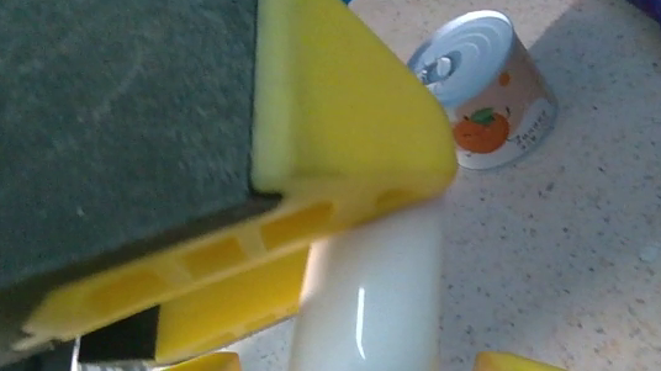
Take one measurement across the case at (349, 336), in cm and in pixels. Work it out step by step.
Real size ≈ 2.3 cm
Edge pixels: (292, 335), (437, 340)
Apparent size = √((437 - 292)² + (340 - 335)²) = 145 px
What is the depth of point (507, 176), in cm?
28.8
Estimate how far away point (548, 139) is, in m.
0.28
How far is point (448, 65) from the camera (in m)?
0.28
